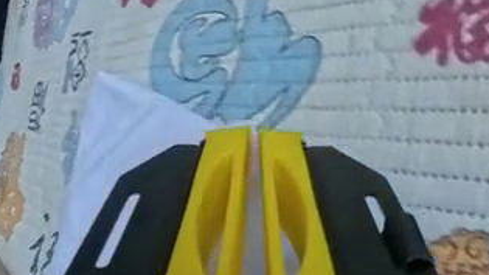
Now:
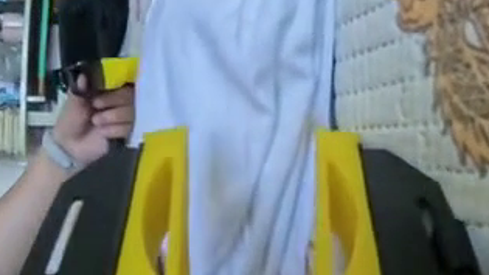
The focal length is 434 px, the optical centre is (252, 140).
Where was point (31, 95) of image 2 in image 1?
out of view
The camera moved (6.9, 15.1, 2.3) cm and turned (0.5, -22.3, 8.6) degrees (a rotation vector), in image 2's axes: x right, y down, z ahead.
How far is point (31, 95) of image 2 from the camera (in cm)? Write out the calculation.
Match in image 1: out of view, so can't triangulate
Depth by eye ~ 214.3 cm
